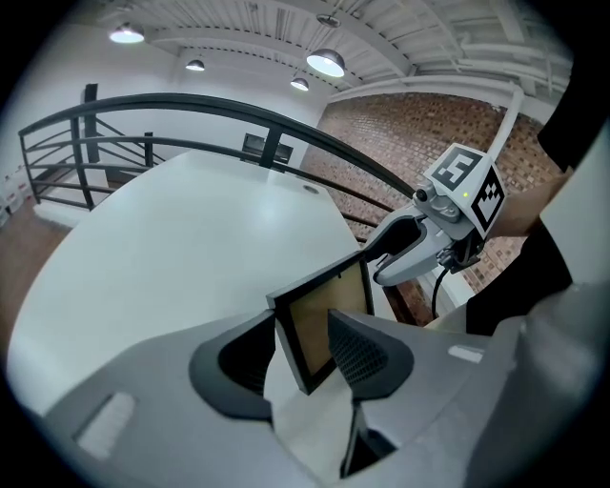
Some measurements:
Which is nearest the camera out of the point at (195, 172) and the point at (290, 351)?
Comparing the point at (195, 172) and the point at (290, 351), the smaller distance from the camera belongs to the point at (290, 351).
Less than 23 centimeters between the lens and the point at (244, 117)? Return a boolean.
false
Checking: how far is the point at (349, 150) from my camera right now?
The point at (349, 150) sits 65 centimeters from the camera.
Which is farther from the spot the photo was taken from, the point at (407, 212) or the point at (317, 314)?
Looking at the point at (407, 212) and the point at (317, 314), the one further back is the point at (407, 212).
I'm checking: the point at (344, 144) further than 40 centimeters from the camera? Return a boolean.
true
